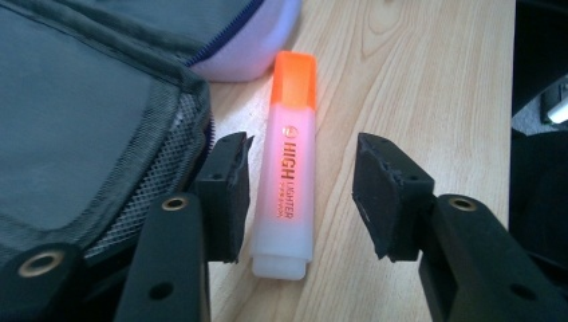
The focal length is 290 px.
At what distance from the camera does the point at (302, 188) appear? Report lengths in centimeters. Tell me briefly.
The camera is 12.8cm from the point at (302, 188).
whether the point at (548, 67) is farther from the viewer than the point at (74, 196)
Yes.
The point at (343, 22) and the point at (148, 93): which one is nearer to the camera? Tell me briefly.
The nearer one is the point at (148, 93).
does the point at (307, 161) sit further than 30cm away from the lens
No.
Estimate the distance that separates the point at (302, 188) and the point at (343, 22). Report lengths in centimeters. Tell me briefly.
Just about 14.0cm.
